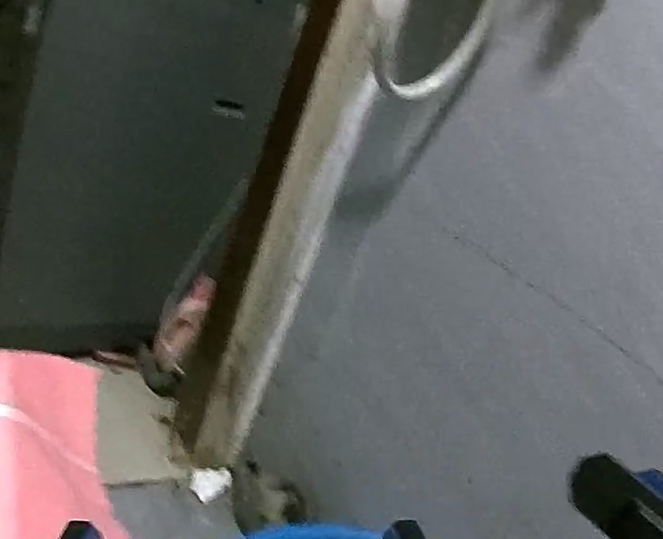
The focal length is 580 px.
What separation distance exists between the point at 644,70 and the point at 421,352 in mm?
498

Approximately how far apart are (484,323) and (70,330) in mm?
820

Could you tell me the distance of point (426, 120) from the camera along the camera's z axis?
84.6 cm

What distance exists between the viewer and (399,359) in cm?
84.4

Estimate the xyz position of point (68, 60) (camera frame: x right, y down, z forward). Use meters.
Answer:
(-0.422, -0.376, 0.864)

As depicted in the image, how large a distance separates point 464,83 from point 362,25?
6.47 inches

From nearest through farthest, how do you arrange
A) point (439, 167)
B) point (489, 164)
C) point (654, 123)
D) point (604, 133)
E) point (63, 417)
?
point (63, 417), point (654, 123), point (604, 133), point (489, 164), point (439, 167)

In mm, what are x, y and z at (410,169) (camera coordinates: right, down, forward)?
(121, -154, 866)

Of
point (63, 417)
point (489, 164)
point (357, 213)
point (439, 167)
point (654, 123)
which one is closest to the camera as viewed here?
point (63, 417)

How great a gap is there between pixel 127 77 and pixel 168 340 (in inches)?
21.71

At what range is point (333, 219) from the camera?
2.912 ft

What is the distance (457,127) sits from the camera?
803 millimetres

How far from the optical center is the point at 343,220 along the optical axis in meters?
0.896

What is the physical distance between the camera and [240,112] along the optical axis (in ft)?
3.749

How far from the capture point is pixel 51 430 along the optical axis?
9.76 inches

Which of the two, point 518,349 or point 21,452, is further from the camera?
point 518,349

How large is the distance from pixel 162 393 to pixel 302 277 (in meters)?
0.478

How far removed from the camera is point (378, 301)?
88.9cm

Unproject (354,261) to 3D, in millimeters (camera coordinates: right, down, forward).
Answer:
(38, -14, 927)

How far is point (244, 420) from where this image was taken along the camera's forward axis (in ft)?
3.176

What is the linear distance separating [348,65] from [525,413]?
52.3 centimetres

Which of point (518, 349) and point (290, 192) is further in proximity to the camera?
point (290, 192)

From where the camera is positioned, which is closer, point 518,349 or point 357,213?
point 518,349
